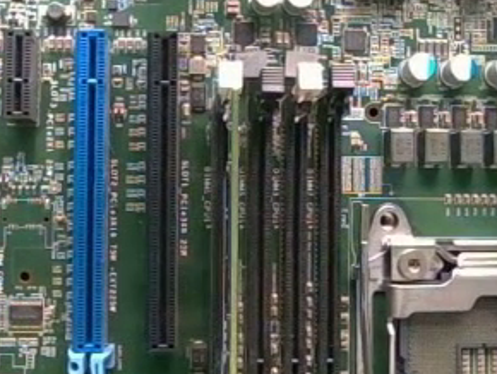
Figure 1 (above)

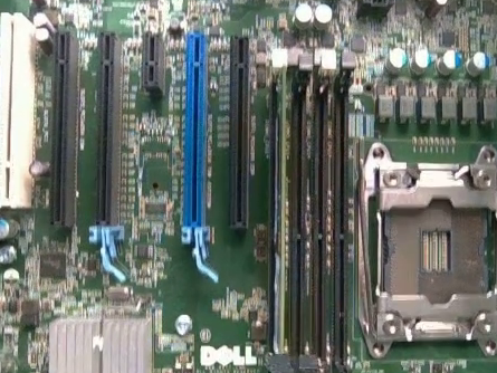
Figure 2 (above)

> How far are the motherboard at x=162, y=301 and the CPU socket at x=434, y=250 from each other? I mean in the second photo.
Around 0.134m
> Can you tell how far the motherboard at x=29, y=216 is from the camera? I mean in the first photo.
Around 0.194m
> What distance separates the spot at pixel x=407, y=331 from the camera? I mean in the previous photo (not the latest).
Around 0.203m
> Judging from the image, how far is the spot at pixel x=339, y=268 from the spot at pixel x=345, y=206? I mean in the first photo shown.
Around 0.019m
